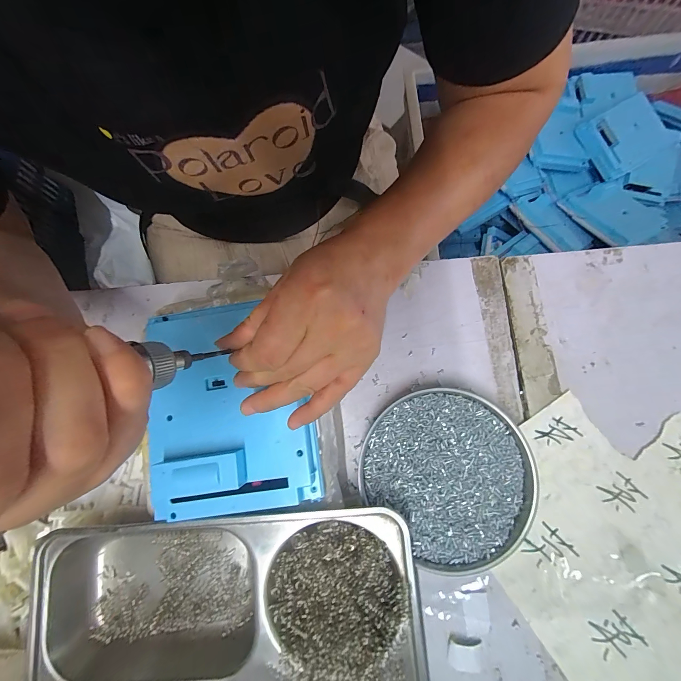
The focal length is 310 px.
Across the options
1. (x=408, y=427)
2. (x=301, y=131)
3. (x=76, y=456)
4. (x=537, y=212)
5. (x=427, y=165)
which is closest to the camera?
(x=76, y=456)

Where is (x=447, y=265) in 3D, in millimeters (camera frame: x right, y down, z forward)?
(106, -75, 304)

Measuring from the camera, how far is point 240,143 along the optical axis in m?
0.20

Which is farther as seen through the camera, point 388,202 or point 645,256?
point 645,256

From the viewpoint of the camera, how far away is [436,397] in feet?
0.87

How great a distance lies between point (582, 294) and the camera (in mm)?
288

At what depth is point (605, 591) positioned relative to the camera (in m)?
0.24

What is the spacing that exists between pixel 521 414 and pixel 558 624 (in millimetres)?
158

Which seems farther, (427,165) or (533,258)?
(533,258)

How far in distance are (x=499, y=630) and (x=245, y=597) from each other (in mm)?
205

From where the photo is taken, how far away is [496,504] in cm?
25.1

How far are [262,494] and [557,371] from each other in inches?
10.62

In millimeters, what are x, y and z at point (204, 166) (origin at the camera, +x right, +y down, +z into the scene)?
(-92, -117, 207)

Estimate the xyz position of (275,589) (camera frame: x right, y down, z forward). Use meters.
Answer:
(-0.048, 0.184, 0.226)

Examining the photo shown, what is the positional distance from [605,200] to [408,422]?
689 millimetres

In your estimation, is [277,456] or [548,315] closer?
[277,456]

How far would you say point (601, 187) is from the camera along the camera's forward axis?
0.63 m

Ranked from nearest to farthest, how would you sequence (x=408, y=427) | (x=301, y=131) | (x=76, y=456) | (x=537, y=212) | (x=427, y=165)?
1. (x=76, y=456)
2. (x=301, y=131)
3. (x=427, y=165)
4. (x=408, y=427)
5. (x=537, y=212)

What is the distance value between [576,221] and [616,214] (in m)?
0.07

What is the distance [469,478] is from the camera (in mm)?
258

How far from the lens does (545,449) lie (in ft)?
0.86

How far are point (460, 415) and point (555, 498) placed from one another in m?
0.10

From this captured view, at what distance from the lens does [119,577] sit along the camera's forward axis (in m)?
0.26
